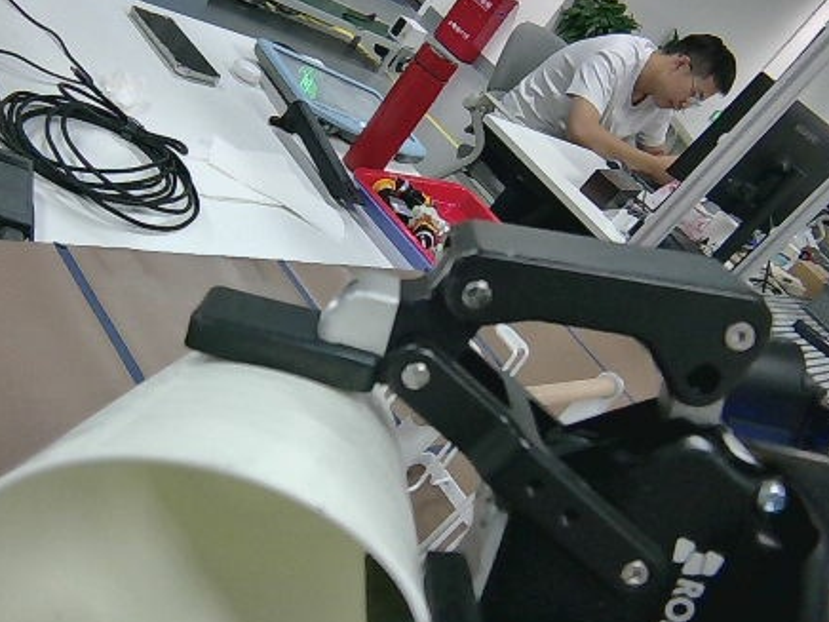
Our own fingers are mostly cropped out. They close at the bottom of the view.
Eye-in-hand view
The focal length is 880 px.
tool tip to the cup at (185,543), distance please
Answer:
about 6.4 cm
